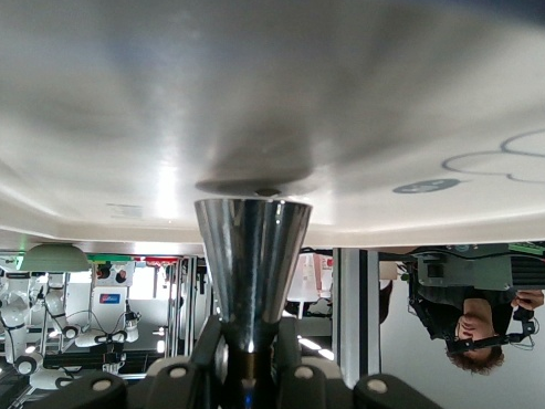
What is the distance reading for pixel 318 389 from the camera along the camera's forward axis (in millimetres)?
110

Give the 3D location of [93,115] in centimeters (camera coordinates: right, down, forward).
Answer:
(-3.3, -1.6, 7.8)

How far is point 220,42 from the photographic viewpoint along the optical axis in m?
0.05

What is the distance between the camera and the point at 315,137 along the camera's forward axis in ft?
0.30

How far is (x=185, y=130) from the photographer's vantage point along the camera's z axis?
3.42 inches

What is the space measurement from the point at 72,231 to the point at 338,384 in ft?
0.66

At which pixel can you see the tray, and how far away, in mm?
(252, 91), 67 mm

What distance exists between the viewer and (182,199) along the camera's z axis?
16.9cm

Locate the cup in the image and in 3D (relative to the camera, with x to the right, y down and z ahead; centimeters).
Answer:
(252,245), at (-0.6, 1.3, 13.2)

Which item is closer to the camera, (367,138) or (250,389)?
(367,138)

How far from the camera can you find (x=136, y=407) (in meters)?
0.11

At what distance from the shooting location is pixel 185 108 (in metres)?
0.07

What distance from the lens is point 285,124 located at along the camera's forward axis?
0.08 meters

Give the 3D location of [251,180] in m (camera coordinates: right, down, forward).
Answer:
(-0.007, -0.008, 0.135)

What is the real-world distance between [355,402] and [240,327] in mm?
41

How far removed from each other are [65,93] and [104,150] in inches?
1.35

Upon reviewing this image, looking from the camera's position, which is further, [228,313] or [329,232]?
[329,232]

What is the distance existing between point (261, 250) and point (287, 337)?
3.2cm

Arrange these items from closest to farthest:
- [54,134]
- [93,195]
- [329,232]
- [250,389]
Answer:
[54,134], [250,389], [93,195], [329,232]
